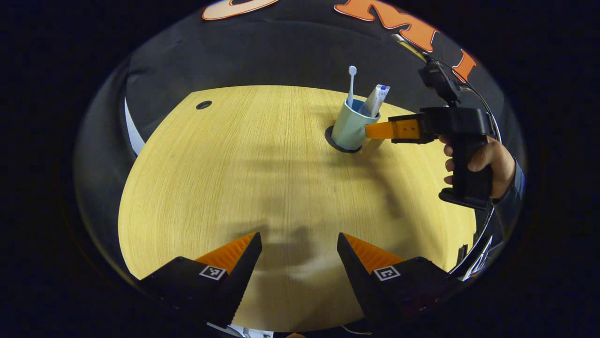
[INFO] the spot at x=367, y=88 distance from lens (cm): 43.3
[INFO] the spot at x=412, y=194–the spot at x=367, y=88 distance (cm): 43.7
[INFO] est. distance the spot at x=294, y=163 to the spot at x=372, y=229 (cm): 20.0
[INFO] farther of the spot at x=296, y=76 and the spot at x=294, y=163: spot at x=296, y=76
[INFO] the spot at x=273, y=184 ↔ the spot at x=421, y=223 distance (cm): 35.8
